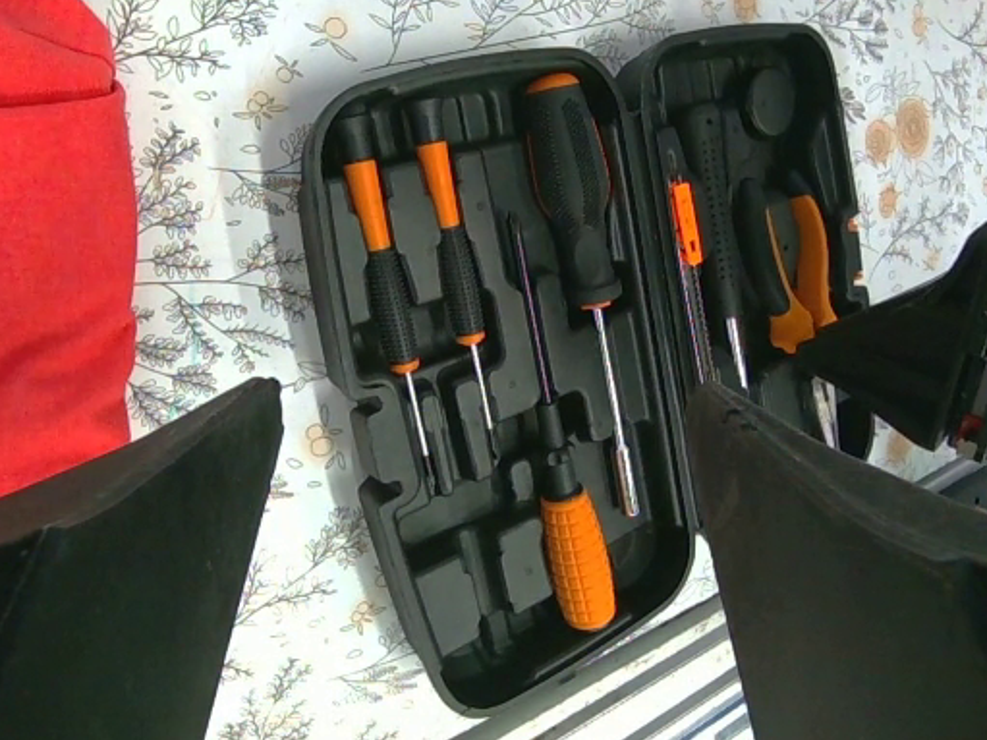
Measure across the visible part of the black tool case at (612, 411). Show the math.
Physical size ~ 25.3 cm
Edges: (552, 50), (647, 620)
Size in pixels = sqrt((647 - 552)**2 + (620 - 50)**2) = 578 px
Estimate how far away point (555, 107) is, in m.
0.298
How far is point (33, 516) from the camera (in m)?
0.081
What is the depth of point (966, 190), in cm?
53.0
